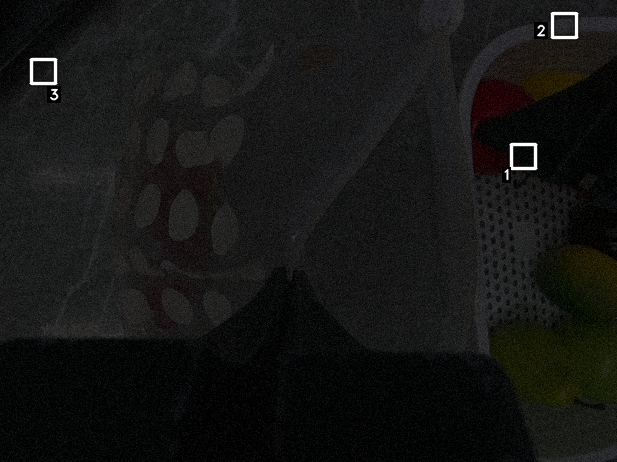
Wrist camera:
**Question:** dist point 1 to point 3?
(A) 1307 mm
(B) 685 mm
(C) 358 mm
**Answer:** (C) 358 mm

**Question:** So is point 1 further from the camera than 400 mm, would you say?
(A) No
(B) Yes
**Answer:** (A) No

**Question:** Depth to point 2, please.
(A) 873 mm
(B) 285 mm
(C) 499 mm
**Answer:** (B) 285 mm

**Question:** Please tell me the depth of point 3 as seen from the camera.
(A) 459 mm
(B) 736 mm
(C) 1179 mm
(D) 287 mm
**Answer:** (D) 287 mm

